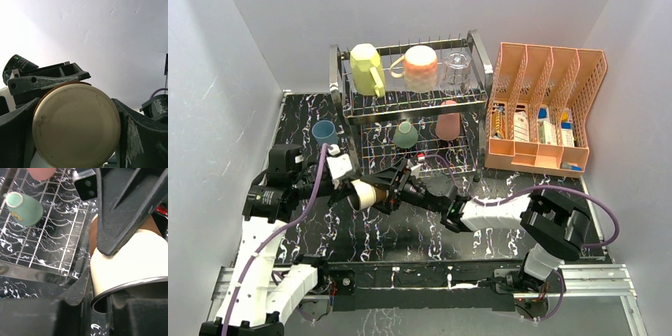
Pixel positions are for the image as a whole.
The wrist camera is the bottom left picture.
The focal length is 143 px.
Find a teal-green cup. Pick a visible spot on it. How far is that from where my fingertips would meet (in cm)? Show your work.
Where the fingertips would meet: pixel (98, 274), depth ≈ 14.9 cm
Teal-green cup: pixel (25, 208), depth ≈ 35.6 cm
Ahead = object depth − fingertip depth = 35.6 − 14.9 = 20.7 cm
Right of the fingertips ≈ -18.8 cm
Down from the fingertips ≈ -13.8 cm
Straight-line distance = √(ahead² + right² + down²) = √(20.7² + (-18.8)² + (-13.8)²) = 31.2 cm
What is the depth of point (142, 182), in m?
0.10
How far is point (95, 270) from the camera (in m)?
0.11
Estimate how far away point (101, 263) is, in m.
0.10
